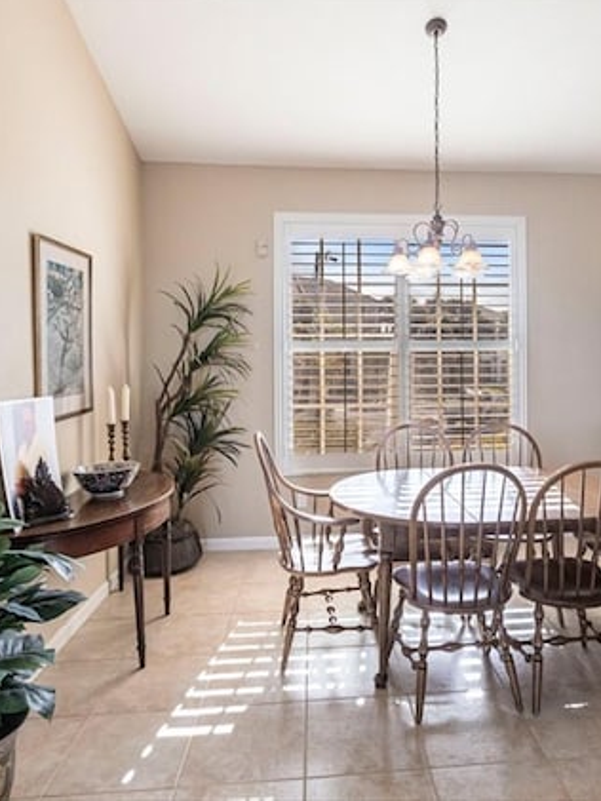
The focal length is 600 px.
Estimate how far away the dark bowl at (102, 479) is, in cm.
268.8
